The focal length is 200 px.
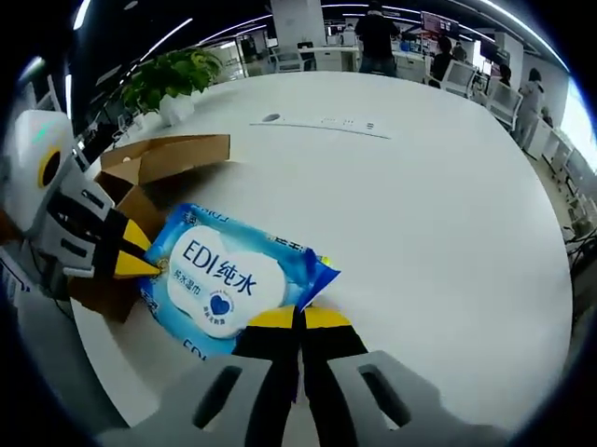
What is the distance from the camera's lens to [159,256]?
0.491ft

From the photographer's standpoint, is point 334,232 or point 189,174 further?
point 189,174

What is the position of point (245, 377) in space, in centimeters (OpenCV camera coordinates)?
(-1.8, 5.2, 4.7)

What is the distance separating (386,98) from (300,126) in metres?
0.286

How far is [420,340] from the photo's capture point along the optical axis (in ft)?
0.377

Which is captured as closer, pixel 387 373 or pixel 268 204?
pixel 387 373

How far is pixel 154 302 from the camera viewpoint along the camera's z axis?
12.7 centimetres

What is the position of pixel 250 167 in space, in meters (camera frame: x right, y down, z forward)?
(-0.073, -0.080, 0.282)

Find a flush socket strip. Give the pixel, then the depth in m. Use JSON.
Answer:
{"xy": [321, 126], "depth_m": 0.334}

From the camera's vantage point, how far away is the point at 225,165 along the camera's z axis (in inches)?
11.73

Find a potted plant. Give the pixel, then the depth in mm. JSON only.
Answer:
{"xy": [173, 80], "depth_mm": 411}

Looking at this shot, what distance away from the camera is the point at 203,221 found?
167 mm

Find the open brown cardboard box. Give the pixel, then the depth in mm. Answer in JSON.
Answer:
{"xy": [158, 169], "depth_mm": 169}

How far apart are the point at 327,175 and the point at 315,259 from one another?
0.146 m

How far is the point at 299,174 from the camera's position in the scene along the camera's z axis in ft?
0.833

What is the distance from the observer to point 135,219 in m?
0.160

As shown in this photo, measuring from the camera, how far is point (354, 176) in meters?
0.238

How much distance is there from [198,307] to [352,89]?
24.41 inches

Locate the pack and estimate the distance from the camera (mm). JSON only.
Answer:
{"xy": [229, 279], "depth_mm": 131}

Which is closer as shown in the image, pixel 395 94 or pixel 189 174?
pixel 189 174

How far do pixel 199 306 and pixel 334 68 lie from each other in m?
3.145
